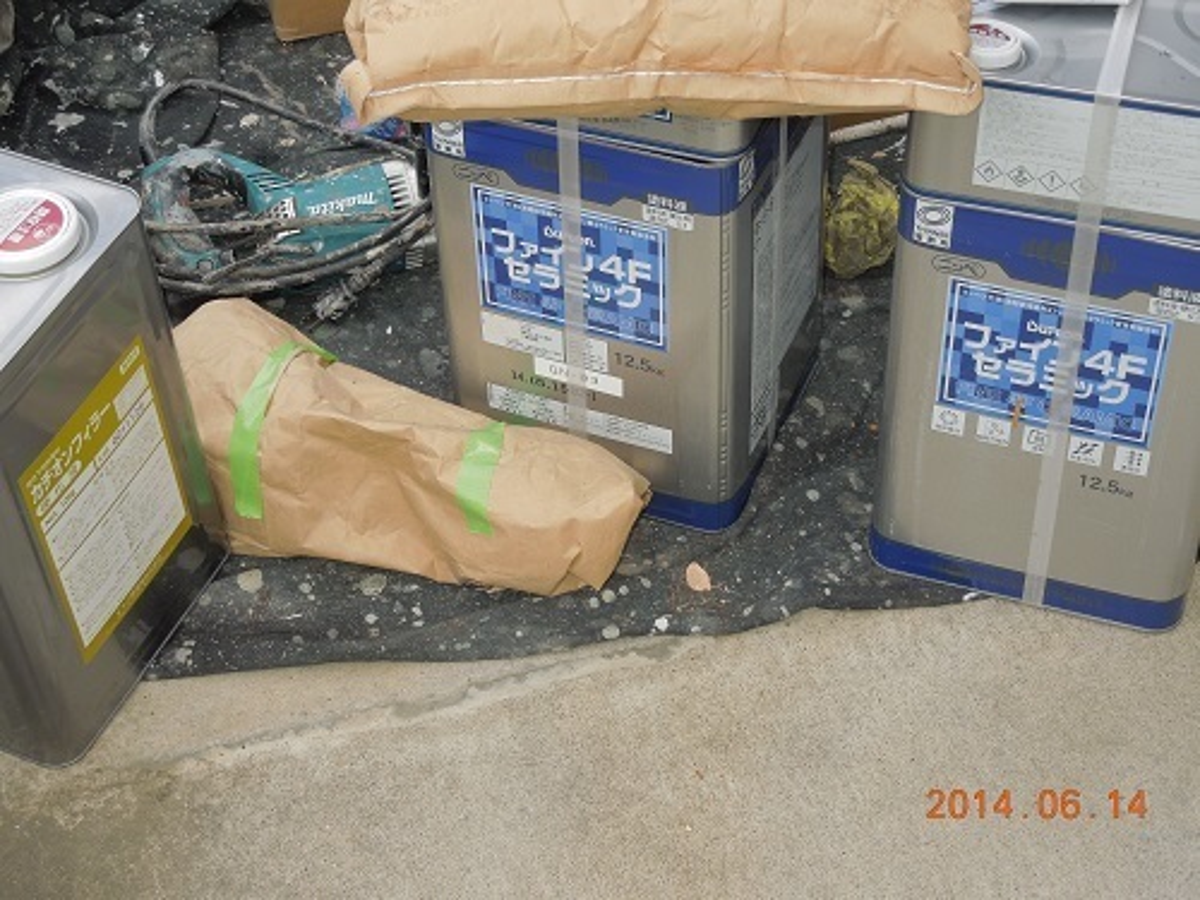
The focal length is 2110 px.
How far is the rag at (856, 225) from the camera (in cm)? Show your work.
Edges: (858, 158), (851, 279)
Physical size ~ 10.7 cm
Size in the image = sqrt((858 - 851)**2 + (279 - 158)**2) = 121 px
Distance from the camera = focal length * physical size / size in the image = 2110 * 10.7 / 121 = 186.6 cm
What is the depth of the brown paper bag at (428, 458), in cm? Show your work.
Edges: (174, 342), (631, 533)
Physical size ~ 38.5 cm
Size in the image = sqrt((631 - 174)**2 + (533 - 342)**2) = 495 px
Distance from the camera = focal length * physical size / size in the image = 2110 * 38.5 / 495 = 164.1 cm
